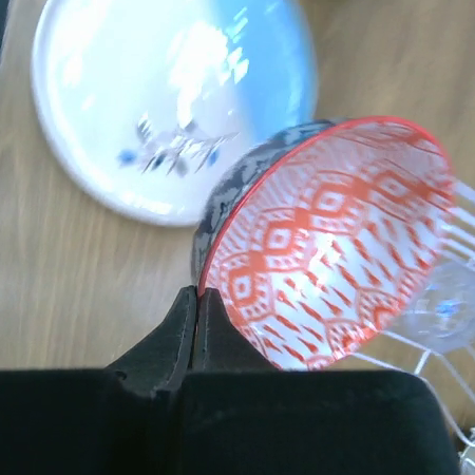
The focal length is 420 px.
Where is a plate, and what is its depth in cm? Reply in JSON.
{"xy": [159, 86], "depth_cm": 31.2}
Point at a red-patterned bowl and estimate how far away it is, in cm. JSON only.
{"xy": [319, 235], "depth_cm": 18.8}
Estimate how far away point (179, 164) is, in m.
0.323
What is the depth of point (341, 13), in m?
0.353
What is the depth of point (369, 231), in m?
0.189
